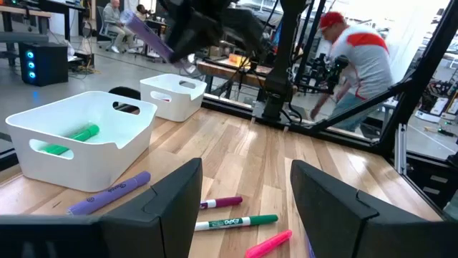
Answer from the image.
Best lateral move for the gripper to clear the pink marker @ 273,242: left.
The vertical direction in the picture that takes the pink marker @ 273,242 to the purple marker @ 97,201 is up.
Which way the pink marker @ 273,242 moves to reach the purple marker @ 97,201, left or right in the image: left.
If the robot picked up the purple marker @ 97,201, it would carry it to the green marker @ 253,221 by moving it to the right in the frame.
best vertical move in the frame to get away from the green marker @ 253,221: up
